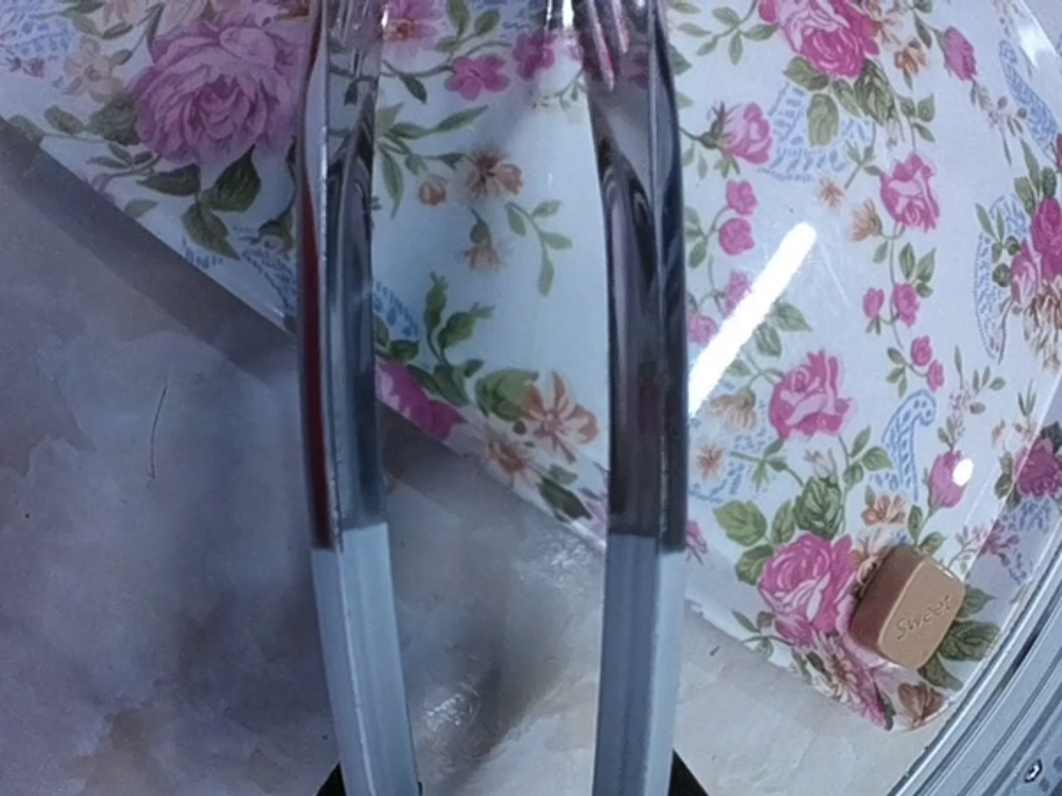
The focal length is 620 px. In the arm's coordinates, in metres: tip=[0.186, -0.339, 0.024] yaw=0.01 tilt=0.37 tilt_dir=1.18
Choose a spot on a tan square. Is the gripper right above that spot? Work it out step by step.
Tan square: pixel (907, 608)
Where the gripper would land: (492, 679)
Offset right in the picture: about 0.091 m
Offset up in the picture: about 0.006 m
Picture right, in the arm's axes = (cos(yaw), sin(yaw)) = (cos(0.01), sin(0.01)) = (1.000, 0.010)
Picture up, in the arm's axes = (-sin(yaw), cos(yaw)) = (-0.010, 1.000)
Move = offset right * picture right + offset up * picture up = 0.091 * (1.000, 0.010) + 0.006 * (-0.010, 1.000) = (0.091, 0.007) m
New position = tip + move = (0.186, -0.339) + (0.091, 0.007) = (0.277, -0.332) m
Distance to move = sqrt(0.091^2 + 0.007^2) = 0.091 m
Lined up (within 0.02 m)? 0.091 >= 0.02, so no
